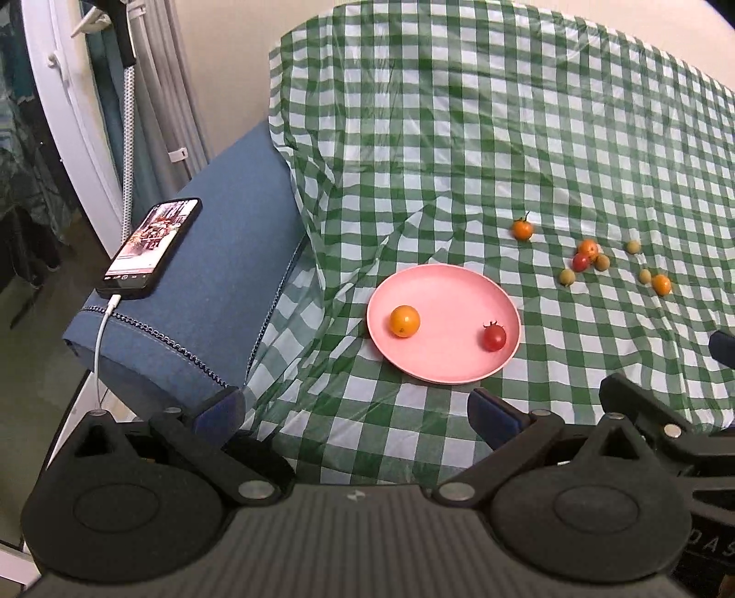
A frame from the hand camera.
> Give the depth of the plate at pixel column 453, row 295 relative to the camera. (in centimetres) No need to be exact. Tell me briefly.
Roughly 47 centimetres.
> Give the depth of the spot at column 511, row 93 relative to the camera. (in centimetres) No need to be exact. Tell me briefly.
Roughly 55 centimetres.
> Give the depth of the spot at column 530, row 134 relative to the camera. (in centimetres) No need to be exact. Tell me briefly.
Roughly 57 centimetres.
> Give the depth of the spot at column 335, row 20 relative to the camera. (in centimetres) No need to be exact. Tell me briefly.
Roughly 54 centimetres.
